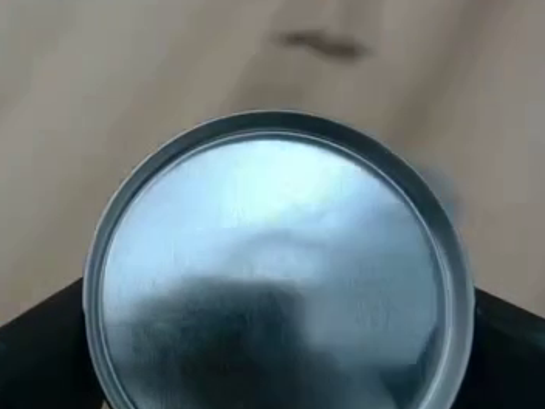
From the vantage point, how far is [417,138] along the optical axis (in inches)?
14.85

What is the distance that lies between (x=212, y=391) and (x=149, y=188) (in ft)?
0.12

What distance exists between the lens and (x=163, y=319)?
87mm

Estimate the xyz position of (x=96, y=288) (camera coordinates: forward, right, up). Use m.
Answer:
(0.087, -0.031, -0.015)

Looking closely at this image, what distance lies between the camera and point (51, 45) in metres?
0.28

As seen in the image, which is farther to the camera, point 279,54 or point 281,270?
point 279,54

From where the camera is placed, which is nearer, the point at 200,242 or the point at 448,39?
the point at 200,242

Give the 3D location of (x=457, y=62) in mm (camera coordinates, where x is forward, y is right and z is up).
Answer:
(391, 139, 107)

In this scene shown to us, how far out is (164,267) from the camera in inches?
3.52

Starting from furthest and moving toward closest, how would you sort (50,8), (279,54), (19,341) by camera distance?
(279,54), (50,8), (19,341)

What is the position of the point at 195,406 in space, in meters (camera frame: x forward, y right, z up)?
(0.083, -0.013, -0.034)

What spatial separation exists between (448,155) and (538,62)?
0.319 ft

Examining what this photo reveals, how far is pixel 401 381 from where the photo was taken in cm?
8.7

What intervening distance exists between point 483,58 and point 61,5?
0.30 metres

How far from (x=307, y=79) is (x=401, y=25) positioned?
86mm

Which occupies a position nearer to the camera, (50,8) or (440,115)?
(50,8)

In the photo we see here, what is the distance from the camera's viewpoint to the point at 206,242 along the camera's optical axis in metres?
0.09

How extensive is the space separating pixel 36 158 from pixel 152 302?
0.20 meters

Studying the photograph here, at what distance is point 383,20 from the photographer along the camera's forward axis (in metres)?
0.41

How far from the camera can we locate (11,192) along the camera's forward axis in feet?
0.80

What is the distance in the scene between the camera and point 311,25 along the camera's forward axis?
16.52 inches

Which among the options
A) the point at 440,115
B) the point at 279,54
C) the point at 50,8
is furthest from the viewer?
the point at 279,54

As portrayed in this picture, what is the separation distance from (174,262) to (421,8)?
0.39 m
